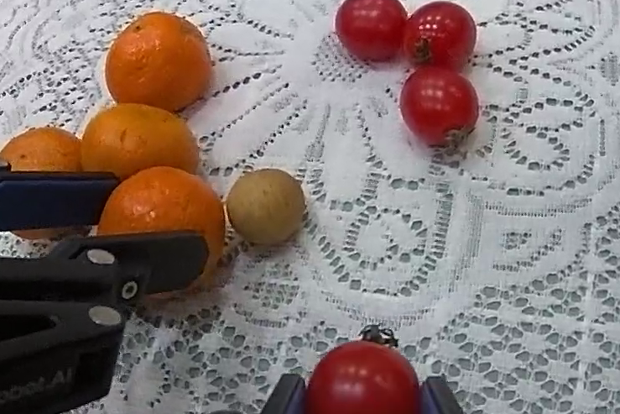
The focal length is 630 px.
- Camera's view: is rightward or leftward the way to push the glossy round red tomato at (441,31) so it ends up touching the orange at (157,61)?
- Leftward.
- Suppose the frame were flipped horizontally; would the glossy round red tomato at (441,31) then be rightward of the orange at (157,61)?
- No.
